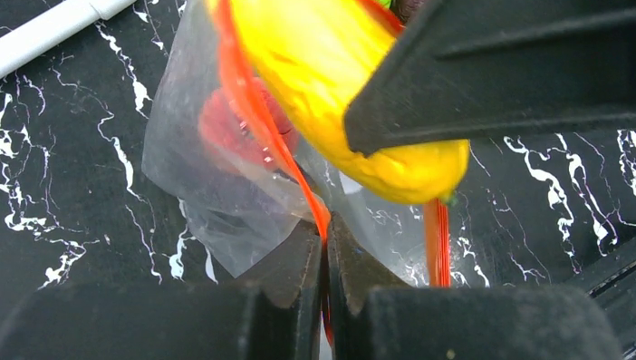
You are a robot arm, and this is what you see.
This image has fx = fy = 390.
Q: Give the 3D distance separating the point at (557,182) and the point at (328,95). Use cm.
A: 39.3cm
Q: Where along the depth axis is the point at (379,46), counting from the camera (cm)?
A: 11.0cm
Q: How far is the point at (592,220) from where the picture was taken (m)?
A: 0.406m
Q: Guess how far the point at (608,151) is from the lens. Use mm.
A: 424mm
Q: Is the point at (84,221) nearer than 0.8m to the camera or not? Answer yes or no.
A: Yes
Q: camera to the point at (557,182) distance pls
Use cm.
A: 40.9cm
